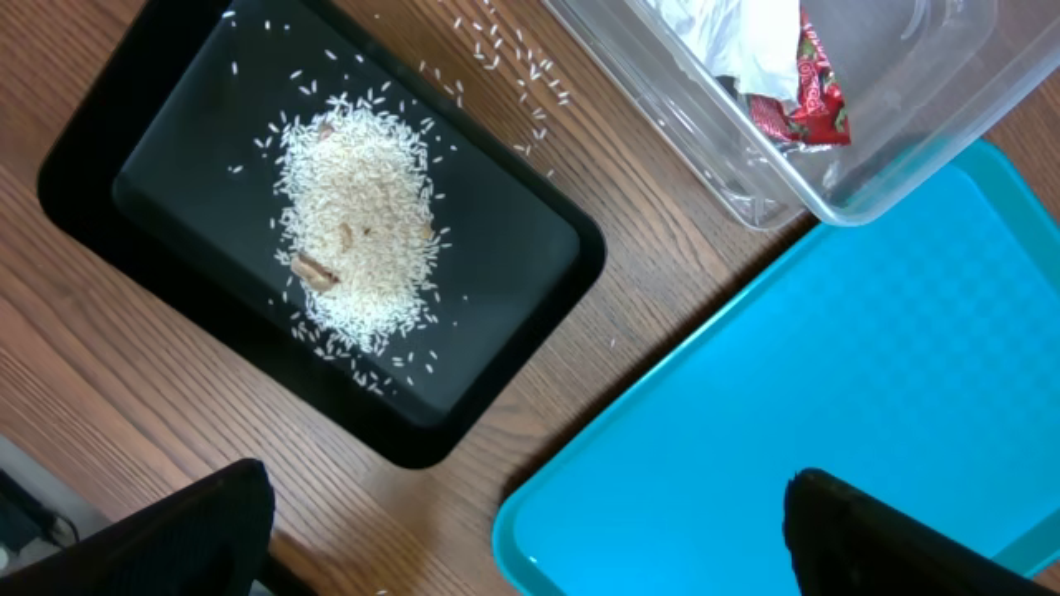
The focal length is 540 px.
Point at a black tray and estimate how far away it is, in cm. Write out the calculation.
Pixel: (141, 192)
Opposite edges: (113, 57), (530, 353)
Apparent size = sqrt((530 - 113)^2 + (353 - 57)^2) = 511 px
True size ≈ 29.8 cm
Depth = focal length * true size / apparent size = 540 * 29.8 / 511 = 31.5 cm
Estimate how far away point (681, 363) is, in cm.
35.3
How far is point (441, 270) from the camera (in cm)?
33.9
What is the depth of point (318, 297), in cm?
33.9
